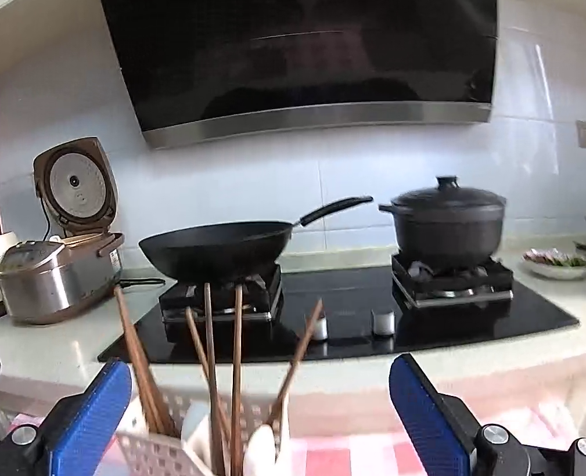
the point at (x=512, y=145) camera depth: 90.9 cm.
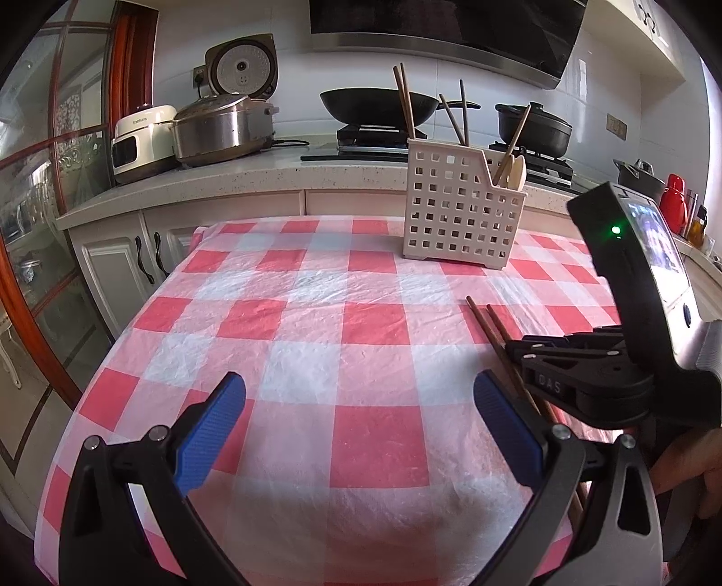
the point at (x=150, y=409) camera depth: 15.4 cm.
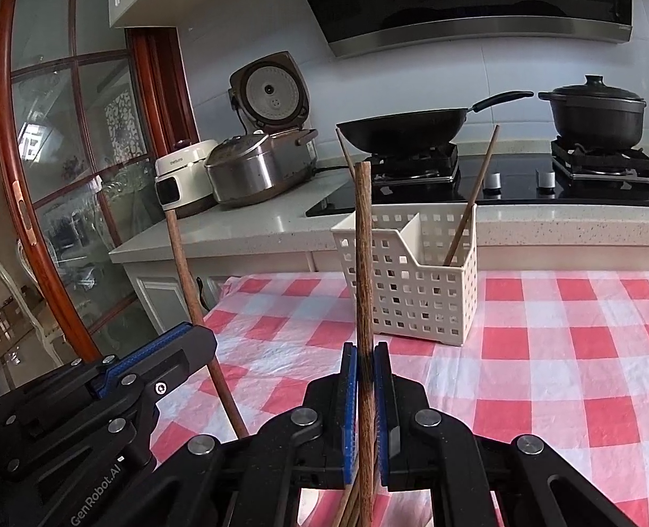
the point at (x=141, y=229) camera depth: 139.7 cm.
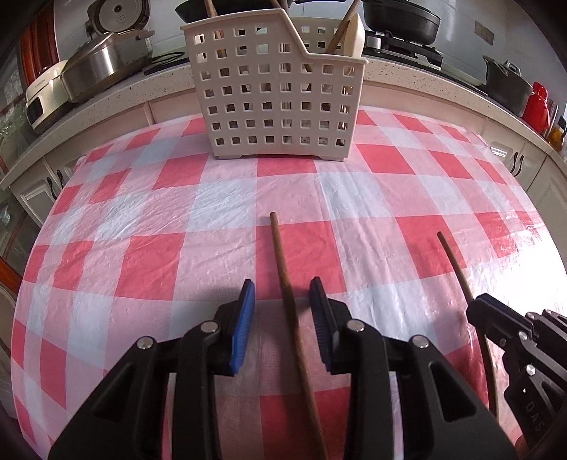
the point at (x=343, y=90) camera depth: 15.1 cm.
